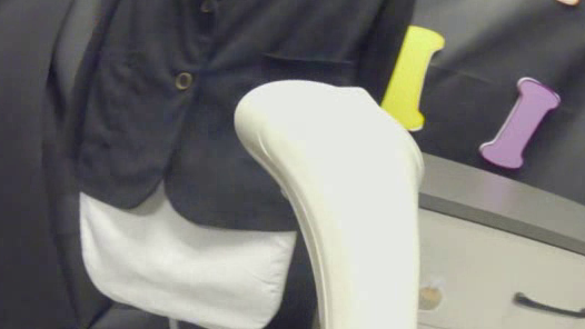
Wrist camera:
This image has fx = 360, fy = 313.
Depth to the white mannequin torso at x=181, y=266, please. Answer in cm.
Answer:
46.2
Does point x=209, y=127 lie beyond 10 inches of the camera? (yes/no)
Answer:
yes
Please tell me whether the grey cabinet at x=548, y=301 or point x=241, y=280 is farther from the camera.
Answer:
point x=241, y=280
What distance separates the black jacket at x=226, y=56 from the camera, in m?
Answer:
0.433
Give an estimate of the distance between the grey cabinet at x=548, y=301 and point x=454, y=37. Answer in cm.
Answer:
78.6
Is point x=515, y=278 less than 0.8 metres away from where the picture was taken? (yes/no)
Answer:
yes
